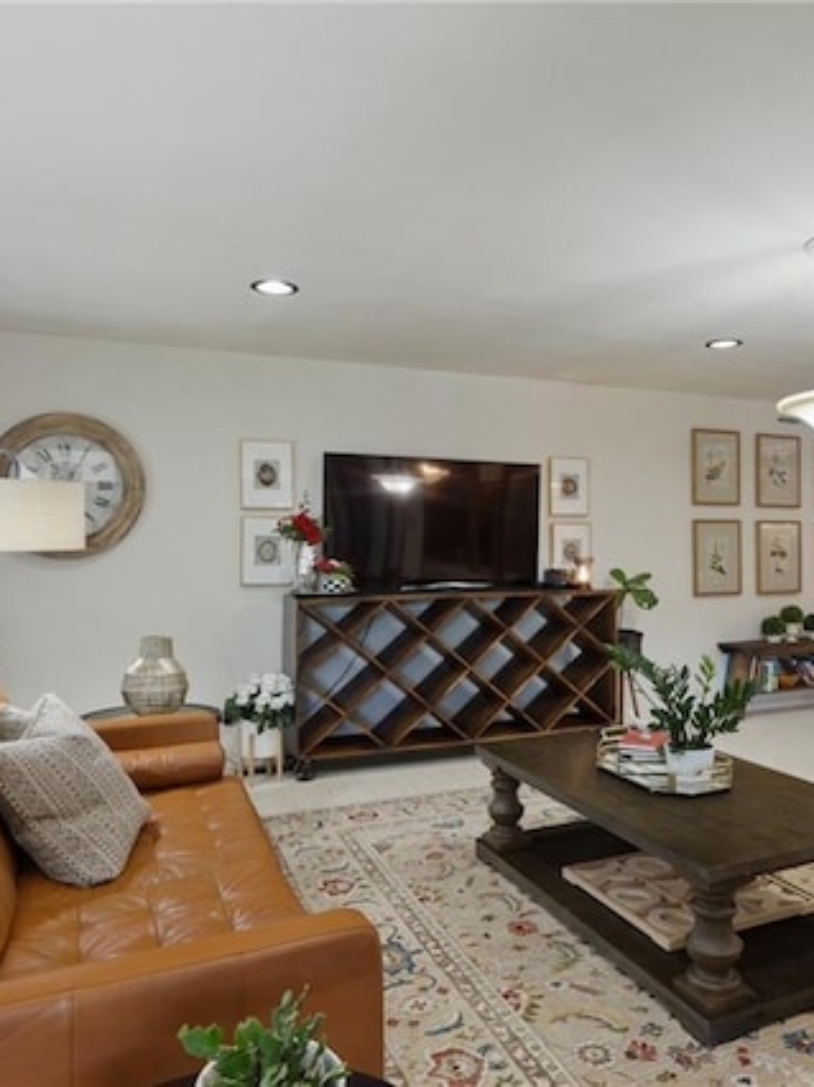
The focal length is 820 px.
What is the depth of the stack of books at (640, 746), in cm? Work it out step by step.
Edge pixels: (607, 736), (666, 739)
True size: about 20.7 cm
Apparent size = sqrt((666 - 607)^2 + (739 - 736)^2) = 59 px
Distance from the camera = focal length * true size / apparent size = 820 * 20.7 / 59 = 287.7 cm
